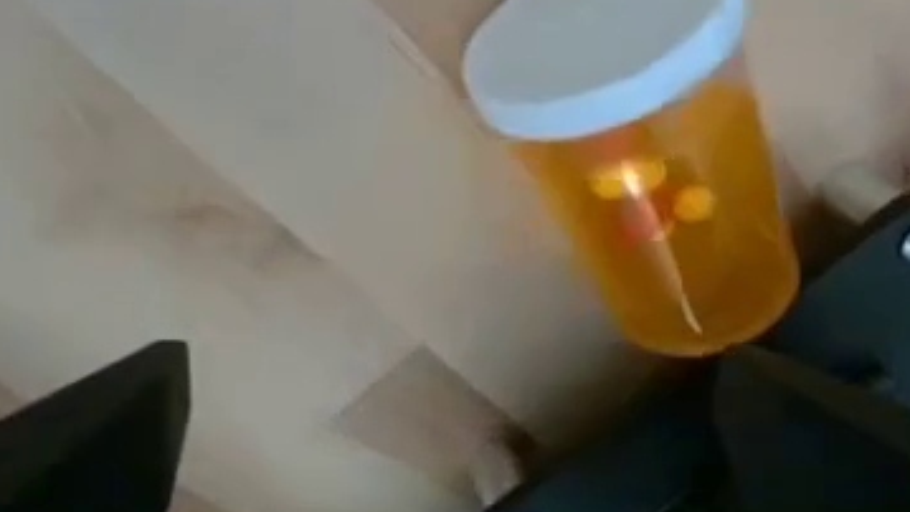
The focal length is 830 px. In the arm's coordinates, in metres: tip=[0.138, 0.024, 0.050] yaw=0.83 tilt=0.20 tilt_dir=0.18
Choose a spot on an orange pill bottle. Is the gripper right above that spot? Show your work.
Orange pill bottle: at (645, 155)
Spot straight below the gripper: (381, 179)
Error right in the image ~ 0.034 m
Error up in the image ~ 0.019 m
Image right, in the arm's axes = (cos(yaw), sin(yaw)) = (cos(0.83), sin(0.83)) = (0.675, 0.738)
Image up, in the arm's axes = (-sin(yaw), cos(yaw)) = (-0.738, 0.675)
Move = error right * image right + error up * image up = 0.034 * (0.675, 0.738) + 0.019 * (-0.738, 0.675) = (0.009, 0.038) m
New position = tip + move = (0.138, 0.024) + (0.009, 0.038) = (0.147, 0.062) m
Distance to move = sqrt(0.009**2 + 0.038**2) = 0.039 m
Lined up (within 0.02 m)? 0.039 >= 0.02, so no
